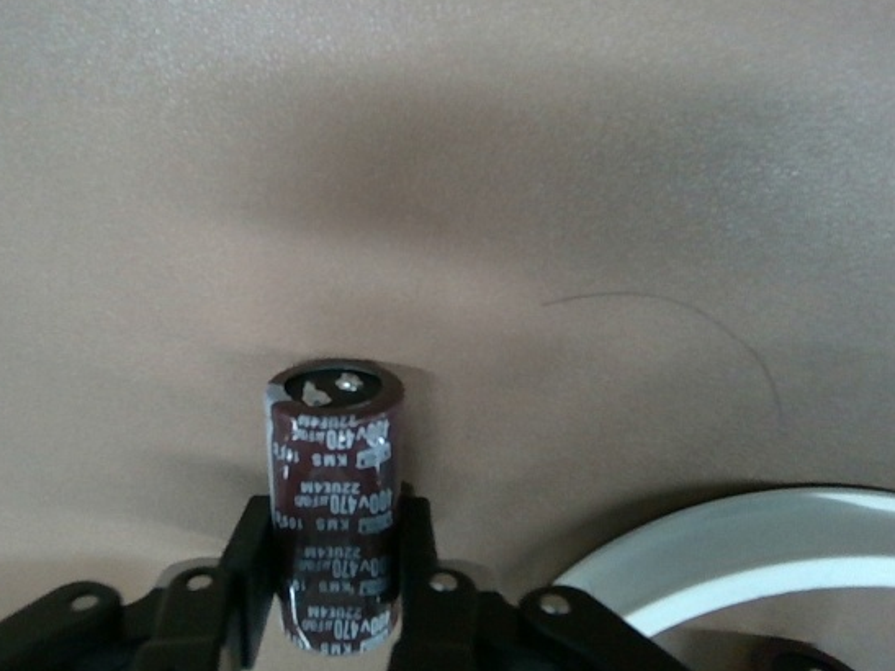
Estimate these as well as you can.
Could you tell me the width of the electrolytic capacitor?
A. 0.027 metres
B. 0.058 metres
A
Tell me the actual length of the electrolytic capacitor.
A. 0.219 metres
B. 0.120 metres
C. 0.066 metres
C
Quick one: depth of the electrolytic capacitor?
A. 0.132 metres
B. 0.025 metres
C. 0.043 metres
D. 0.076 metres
A
